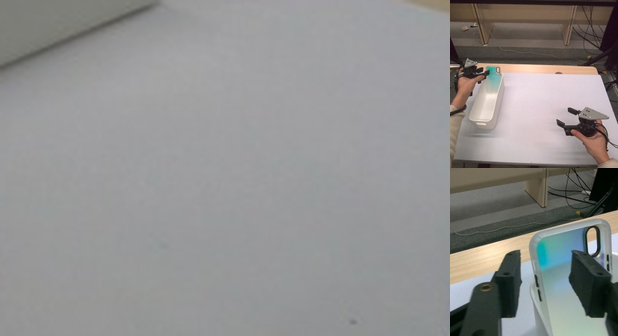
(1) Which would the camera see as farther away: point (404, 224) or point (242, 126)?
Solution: Probably point (242, 126).
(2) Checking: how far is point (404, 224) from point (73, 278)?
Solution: About 13.7cm.
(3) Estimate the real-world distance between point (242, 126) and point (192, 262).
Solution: My estimate is 9.7cm.
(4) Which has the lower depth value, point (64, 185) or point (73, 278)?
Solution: Point (73, 278), I think.
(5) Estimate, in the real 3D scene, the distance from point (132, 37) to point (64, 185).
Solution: My estimate is 14.7cm.
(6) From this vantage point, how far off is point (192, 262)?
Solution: Approximately 25.6cm.
